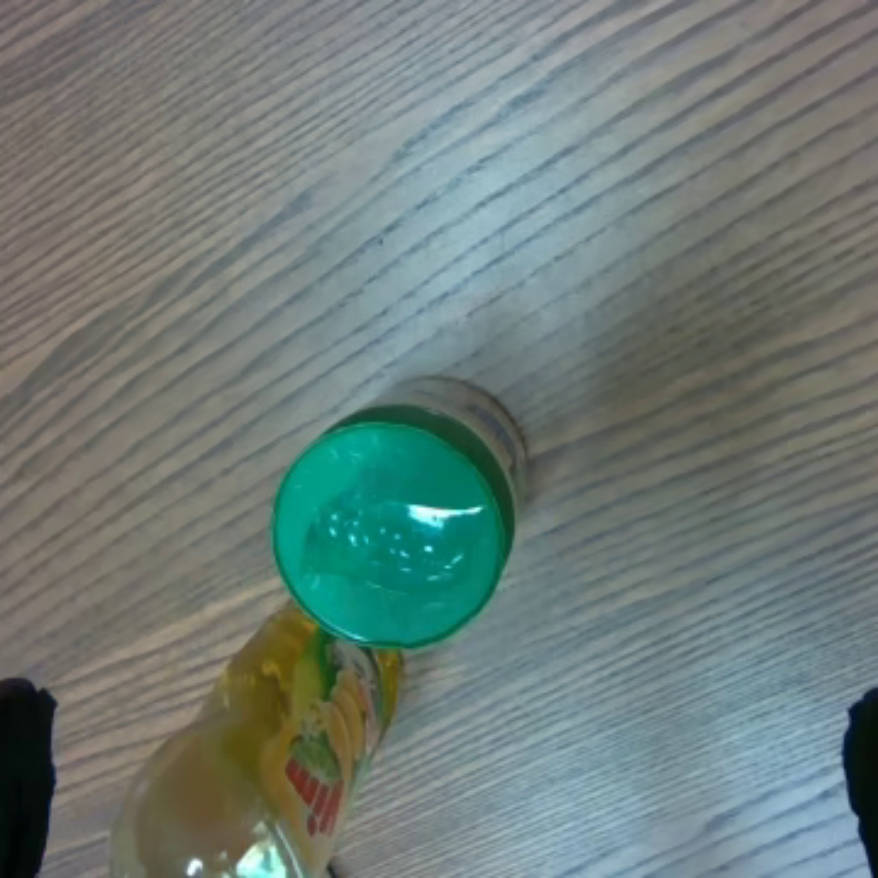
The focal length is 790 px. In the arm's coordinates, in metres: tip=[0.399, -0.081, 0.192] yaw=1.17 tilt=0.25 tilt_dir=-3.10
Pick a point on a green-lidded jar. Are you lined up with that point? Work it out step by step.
Green-lidded jar: at (403, 488)
Spot straight below the gripper: (529, 421)
Gap right in the image ≈ -0.029 m
Gap up in the image ≈ -0.003 m
Image right, in the arm's axes = (cos(yaw), sin(yaw)) = (cos(1.17), sin(1.17)) = (0.390, 0.921)
Image up, in the arm's axes = (-sin(yaw), cos(yaw)) = (-0.921, 0.390)
Move = gap right * image right + gap up * image up = -0.029 * (0.390, 0.921) + (-0.003) * (-0.921, 0.390) = (-0.009, -0.028) m
Goal = tip + move = (0.399, -0.081) + (-0.009, -0.028) = (0.390, -0.109) m
Distance to move = sqrt((-0.009)^2 + (-0.028)^2) = 0.029 m
Lined up (within 0.02 m)? 0.029 >= 0.02, so no
